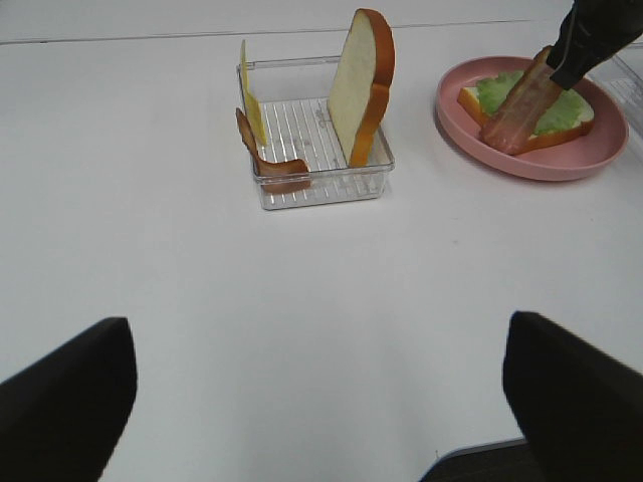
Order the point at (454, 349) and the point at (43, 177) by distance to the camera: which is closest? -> The point at (454, 349)
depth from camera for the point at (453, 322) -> ~41.1 centimeters
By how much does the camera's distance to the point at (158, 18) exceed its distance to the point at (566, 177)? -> ~19.8 centimeters
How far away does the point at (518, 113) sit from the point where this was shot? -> ~54.1 centimeters
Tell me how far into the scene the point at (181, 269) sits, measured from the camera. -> ~43.2 centimeters
